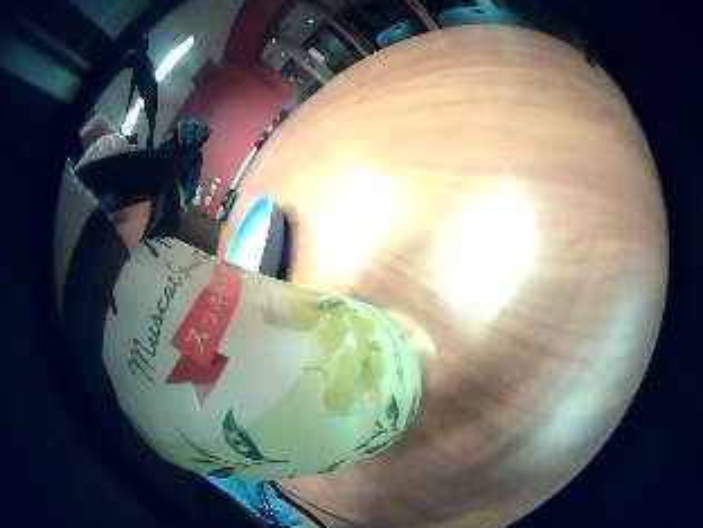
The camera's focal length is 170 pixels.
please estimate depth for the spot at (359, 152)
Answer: Around 5.3 in
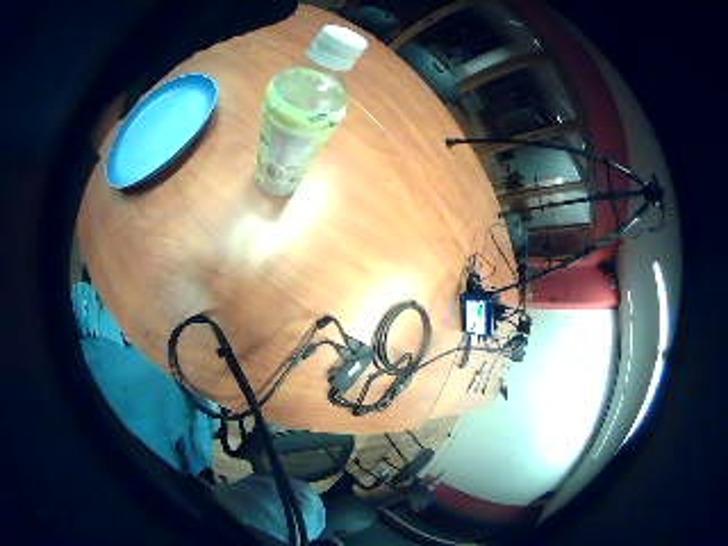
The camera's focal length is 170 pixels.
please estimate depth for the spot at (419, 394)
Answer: Around 14.1 in
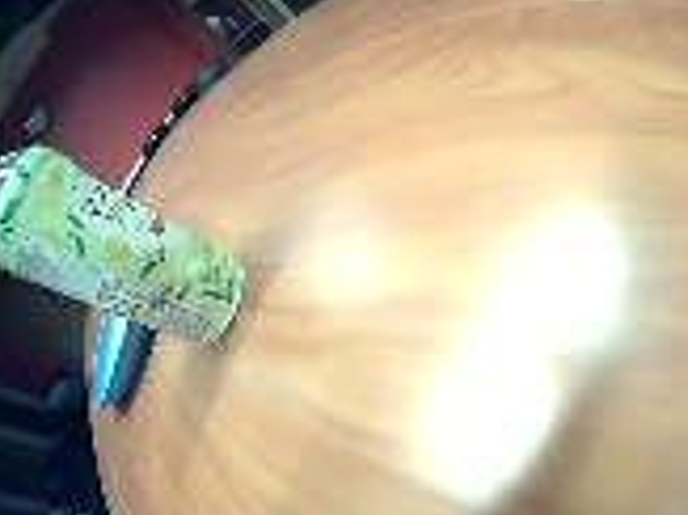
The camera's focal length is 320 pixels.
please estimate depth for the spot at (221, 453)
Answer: Around 6.0 in
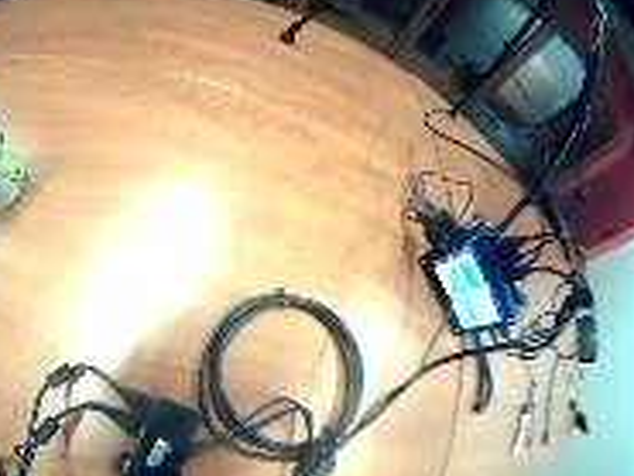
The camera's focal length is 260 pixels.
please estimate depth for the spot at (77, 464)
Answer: Around 3.7 in
